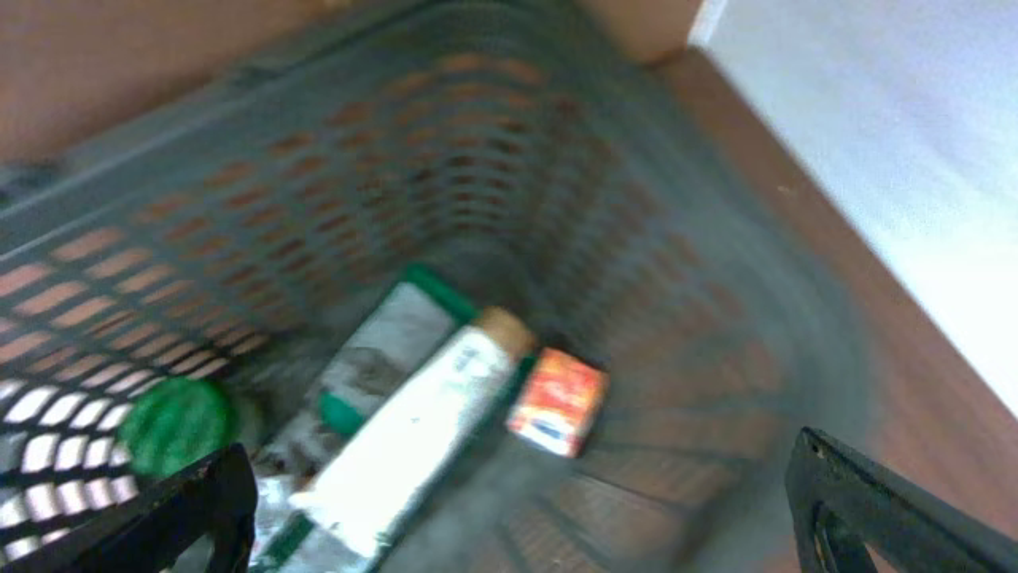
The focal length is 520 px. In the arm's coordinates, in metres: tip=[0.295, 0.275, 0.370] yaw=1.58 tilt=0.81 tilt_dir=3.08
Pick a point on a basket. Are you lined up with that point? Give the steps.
Basket: pixel (447, 136)
Spot straight below the gripper: (477, 475)
Offset right in the image ≈ -0.030 m
Offset up in the image ≈ 0.213 m
Image right, in the arm's axes = (cos(yaw), sin(yaw)) = (cos(1.58), sin(1.58)) = (-0.009, 1.000)
Image up, in the arm's axes = (-sin(yaw), cos(yaw)) = (-1.000, -0.009)
Move = offset right × image right + offset up × image up = -0.030 × (-0.009, 1.000) + 0.213 × (-1.000, -0.009) = (-0.213, -0.032) m
Target = tip + move = (0.295, 0.275) + (-0.213, -0.032) = (0.082, 0.243) m
Distance to move = √((-0.213)² + (-0.032)²) = 0.215 m
Lined up (within 0.02 m)? 0.215 ≥ 0.02, so no
